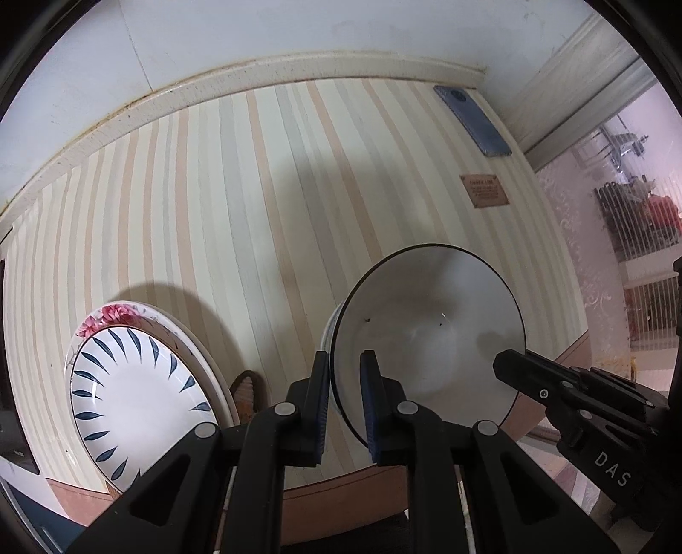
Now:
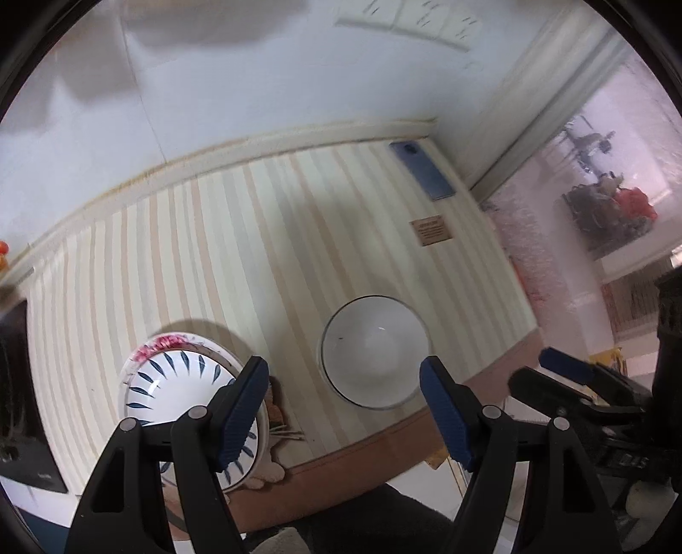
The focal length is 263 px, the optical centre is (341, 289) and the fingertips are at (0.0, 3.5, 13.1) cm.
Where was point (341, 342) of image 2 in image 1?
[367, 326]
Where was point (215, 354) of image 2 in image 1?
[171, 336]
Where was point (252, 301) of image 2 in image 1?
[236, 260]
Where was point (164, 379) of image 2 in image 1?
[113, 363]
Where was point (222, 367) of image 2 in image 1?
[176, 356]
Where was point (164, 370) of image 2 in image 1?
[113, 351]
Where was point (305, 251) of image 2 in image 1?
[320, 200]
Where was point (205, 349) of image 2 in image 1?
[160, 327]
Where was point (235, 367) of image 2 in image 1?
[196, 358]
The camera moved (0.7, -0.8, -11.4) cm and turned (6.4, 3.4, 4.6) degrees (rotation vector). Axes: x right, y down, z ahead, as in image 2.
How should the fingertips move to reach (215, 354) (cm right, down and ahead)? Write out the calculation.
Match in image 1: (171, 336)
Lens distortion: too large to triangulate
Estimated depth ≈ 27.0 cm
Right of the camera ≈ -14.5 cm
Down from the camera ≈ 7.5 cm
Offset = (right, down, depth) - fingertips = (-14.5, 7.5, 27.0) - (0.0, 3.5, 13.1) = (-14.5, 4.0, 13.9) cm
Is that point where the fingertips would close? no
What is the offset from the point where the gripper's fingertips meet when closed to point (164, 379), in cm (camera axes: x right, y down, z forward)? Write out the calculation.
Match in image 1: (113, 363)
Lens distortion: too large to triangulate
Estimated depth ≈ 26.0 cm
Right of the camera ≈ -22.3 cm
Down from the camera ≈ 11.3 cm
Offset = (right, down, depth) - fingertips = (-22.3, 11.3, 26.0) - (0.0, 3.5, 13.1) = (-22.3, 7.8, 12.9) cm
Is that point where the fingertips would close? no
